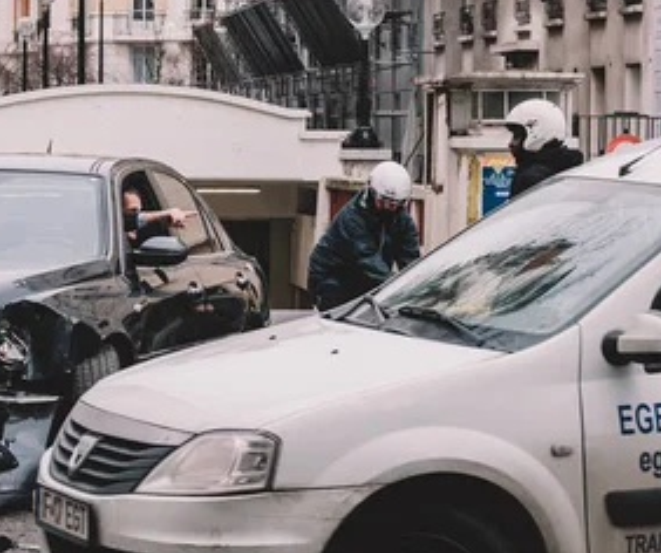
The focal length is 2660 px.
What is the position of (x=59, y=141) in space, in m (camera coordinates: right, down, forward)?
(-3.63, -1.80, 35.55)

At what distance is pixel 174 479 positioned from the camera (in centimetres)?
718

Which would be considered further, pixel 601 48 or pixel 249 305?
pixel 601 48

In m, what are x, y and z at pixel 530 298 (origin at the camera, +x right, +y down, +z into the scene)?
(0.58, 0.06, 7.81)

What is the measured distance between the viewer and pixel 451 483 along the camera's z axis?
724cm

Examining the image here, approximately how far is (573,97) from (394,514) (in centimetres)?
2172

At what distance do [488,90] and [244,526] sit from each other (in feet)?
68.8

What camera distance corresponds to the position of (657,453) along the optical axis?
7361 millimetres

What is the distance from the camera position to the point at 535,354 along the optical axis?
735 cm

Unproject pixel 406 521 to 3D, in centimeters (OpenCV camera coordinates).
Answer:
(20, 66, 720)

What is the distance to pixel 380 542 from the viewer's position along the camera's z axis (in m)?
7.20

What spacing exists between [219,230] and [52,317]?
3225 millimetres

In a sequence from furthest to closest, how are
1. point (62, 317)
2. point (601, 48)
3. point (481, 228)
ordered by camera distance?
1. point (601, 48)
2. point (62, 317)
3. point (481, 228)

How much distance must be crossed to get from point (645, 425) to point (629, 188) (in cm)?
108

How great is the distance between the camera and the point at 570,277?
307 inches

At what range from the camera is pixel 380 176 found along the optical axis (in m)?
14.0

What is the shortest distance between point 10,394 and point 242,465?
158 inches

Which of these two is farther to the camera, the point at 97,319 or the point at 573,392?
the point at 97,319

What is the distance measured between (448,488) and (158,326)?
5367 millimetres

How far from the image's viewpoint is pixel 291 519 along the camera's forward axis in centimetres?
709

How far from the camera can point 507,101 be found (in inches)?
1105

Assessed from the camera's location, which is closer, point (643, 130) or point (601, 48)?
point (643, 130)

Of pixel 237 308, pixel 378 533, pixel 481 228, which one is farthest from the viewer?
pixel 237 308
